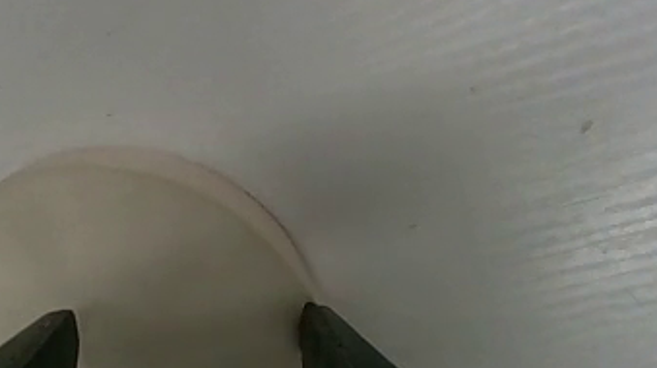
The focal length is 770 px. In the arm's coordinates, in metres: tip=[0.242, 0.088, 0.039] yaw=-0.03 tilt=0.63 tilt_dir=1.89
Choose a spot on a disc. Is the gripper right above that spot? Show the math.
Disc: pixel (144, 320)
Where the gripper would land: (205, 302)
Error right in the picture ≈ -0.014 m
Error up in the picture ≈ -0.004 m
Picture right, in the arm's axes = (cos(yaw), sin(yaw)) = (cos(-0.03), sin(-0.03)) = (1.000, -0.030)
Picture up, in the arm's axes = (-sin(yaw), cos(yaw)) = (0.030, 1.000)
Move = error right * picture right + error up * picture up = -0.014 * (1.000, -0.030) + (-0.004) * (0.030, 1.000) = (-0.014, -0.004) m
Goal = tip + move = (0.242, 0.088) + (-0.014, -0.004) = (0.228, 0.084) m
Distance to move = sqrt((-0.014)^2 + (-0.004)^2) = 0.015 m
Lined up (within 0.02 m)? 0.015 < 0.02, so yes
